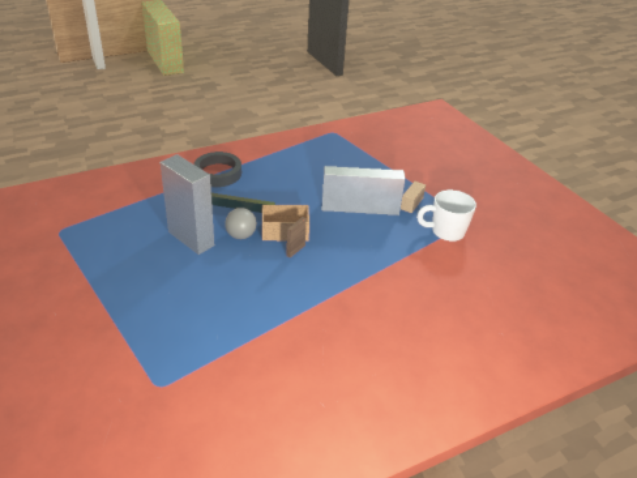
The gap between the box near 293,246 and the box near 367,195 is 110 millimeters.
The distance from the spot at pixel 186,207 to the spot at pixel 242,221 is 105 millimeters.
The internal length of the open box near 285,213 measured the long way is 81 millimeters.
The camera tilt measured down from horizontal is 40 degrees.
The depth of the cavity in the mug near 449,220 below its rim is 59 millimeters.
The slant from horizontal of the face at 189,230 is 90 degrees.
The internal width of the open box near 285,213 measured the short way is 50 millimeters.
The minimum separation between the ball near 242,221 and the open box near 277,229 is 11 millimeters.
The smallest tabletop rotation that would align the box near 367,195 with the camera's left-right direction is 2 degrees.
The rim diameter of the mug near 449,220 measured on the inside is 71 millimeters.
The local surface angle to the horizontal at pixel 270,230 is 90 degrees.
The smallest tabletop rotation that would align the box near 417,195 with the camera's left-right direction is 60 degrees.
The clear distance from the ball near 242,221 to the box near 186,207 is 27 millimeters.
